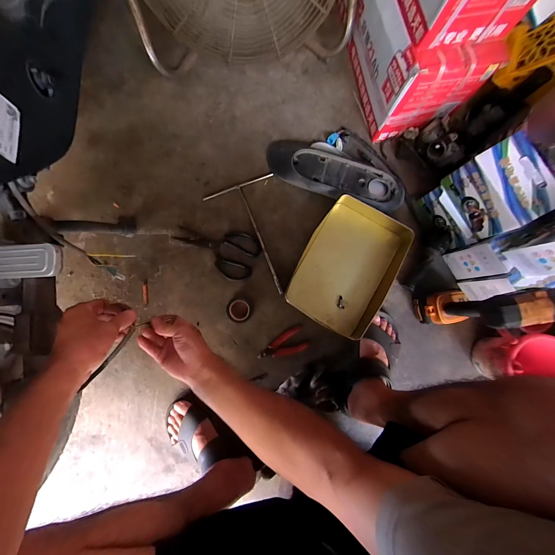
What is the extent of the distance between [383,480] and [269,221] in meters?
0.556

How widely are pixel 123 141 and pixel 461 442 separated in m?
0.894

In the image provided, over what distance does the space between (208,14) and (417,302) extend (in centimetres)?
80.8

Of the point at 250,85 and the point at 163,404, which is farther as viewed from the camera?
the point at 250,85

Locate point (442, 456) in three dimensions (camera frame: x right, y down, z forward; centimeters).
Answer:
(17.0, 18.4, 25.8)

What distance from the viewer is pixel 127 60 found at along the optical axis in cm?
70.7

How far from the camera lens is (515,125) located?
54.0cm

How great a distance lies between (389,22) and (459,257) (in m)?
0.561

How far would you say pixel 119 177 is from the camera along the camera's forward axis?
25.81 inches

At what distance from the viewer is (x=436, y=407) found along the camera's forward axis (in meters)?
0.304

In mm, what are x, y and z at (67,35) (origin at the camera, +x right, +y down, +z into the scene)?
(-369, -425, 440)

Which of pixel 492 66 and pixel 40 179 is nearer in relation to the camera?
pixel 492 66

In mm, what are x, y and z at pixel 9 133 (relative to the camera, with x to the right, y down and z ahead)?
(-355, -190, 332)

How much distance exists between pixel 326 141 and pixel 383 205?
23.7 cm

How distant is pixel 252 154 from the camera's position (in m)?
0.677

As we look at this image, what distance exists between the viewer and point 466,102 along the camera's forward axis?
2.145 ft

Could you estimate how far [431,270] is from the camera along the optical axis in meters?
0.666

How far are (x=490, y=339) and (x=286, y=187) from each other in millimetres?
643

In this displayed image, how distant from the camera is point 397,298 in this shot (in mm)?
660

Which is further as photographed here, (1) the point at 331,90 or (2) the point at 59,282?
(1) the point at 331,90

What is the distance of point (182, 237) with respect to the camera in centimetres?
64.6
